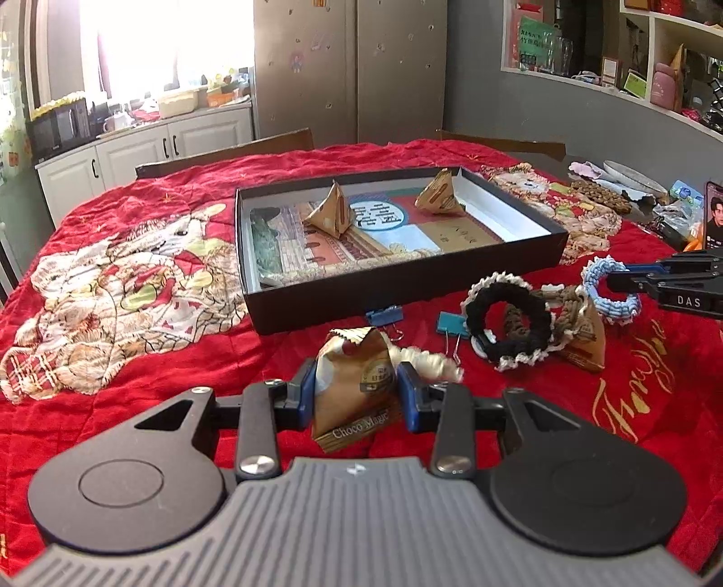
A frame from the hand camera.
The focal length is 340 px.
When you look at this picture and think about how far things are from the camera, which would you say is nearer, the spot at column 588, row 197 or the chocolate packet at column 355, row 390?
The chocolate packet at column 355, row 390.

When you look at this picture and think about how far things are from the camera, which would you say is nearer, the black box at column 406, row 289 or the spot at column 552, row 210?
The black box at column 406, row 289.

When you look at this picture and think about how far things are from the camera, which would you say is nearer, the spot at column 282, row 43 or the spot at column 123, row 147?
The spot at column 282, row 43.

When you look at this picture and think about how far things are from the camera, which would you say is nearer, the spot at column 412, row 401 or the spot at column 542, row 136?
The spot at column 412, row 401.

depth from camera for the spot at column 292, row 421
103 mm.

